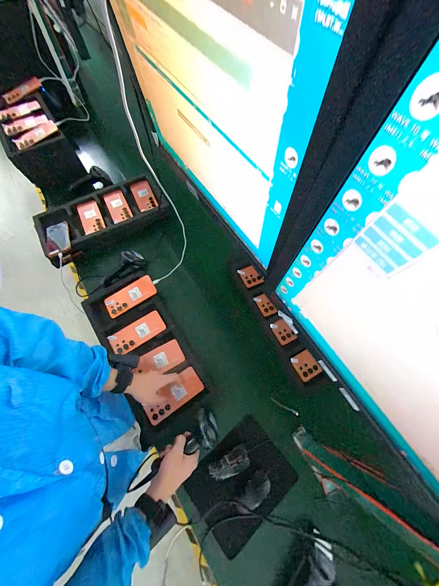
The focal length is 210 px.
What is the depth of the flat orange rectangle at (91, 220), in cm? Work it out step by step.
Edge pixels: (85, 202), (96, 232)
Physical size parallel to the image plane ≈ 12.8 cm
Apparent size = √((96 - 85)² + (232 - 202)²) = 32 px
Distance from the camera = focal length · physical size / apparent size = 210 · 12.8 / 32 = 84.0 cm
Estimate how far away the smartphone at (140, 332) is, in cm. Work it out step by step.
Edge pixels: (111, 349), (162, 319)
Physical size parallel to the image plane ≈ 19.1 cm
Apparent size = √((162 - 111)² + (349 - 319)²) = 59 px
Distance from the camera = focal length · physical size / apparent size = 210 · 19.1 / 59 = 68.0 cm
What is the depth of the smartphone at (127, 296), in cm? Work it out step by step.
Edge pixels: (107, 310), (153, 283)
Physical size parallel to the image plane ≈ 18.1 cm
Apparent size = √((153 - 107)² + (310 - 283)²) = 53 px
Distance from the camera = focal length · physical size / apparent size = 210 · 18.1 / 53 = 71.7 cm
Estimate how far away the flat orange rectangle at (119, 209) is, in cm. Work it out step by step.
Edge pixels: (111, 192), (124, 221)
Physical size parallel to the image plane ≈ 13.6 cm
Apparent size = √((124 - 111)² + (221 - 192)²) = 32 px
Distance from the camera = focal length · physical size / apparent size = 210 · 13.6 / 32 = 89.2 cm
